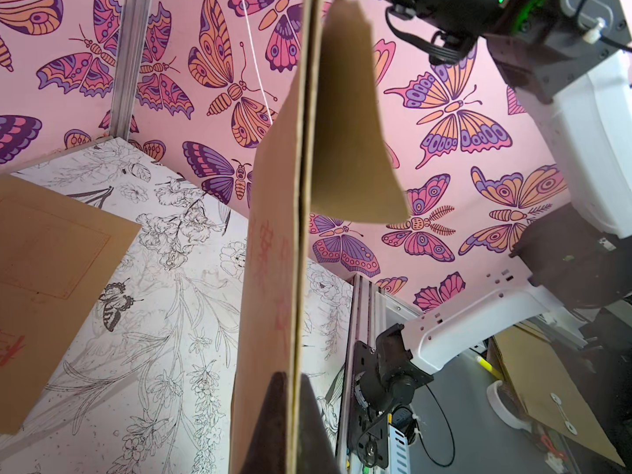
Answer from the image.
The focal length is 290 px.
**How far from the camera would you say the point at x=91, y=75 is, in m?**
About 0.581 meters

**does the camera sit more than 0.3 meters from the point at x=478, y=274
(Y/N)**
Y

**What's the distance to the point at x=173, y=225 from the camera position, in m?**
About 0.599 meters

